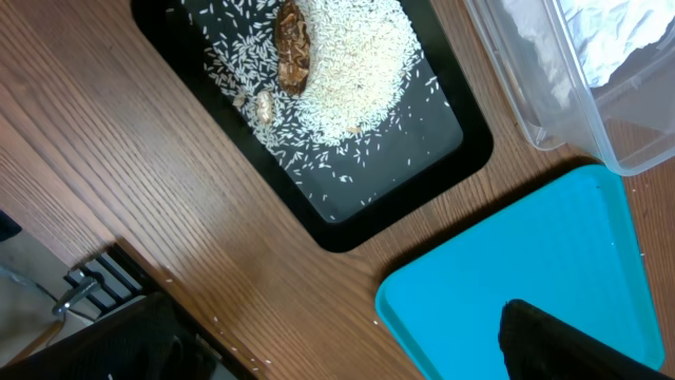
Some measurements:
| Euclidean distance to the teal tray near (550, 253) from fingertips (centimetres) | 40.7 |
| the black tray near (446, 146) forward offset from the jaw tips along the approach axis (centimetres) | 25.3 |
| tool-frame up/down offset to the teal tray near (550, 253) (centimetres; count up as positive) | -17.6 |
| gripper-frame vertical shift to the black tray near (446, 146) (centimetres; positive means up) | -3.7 |
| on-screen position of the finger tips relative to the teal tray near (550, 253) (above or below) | below |
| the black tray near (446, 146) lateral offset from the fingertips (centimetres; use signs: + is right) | 10.7 |
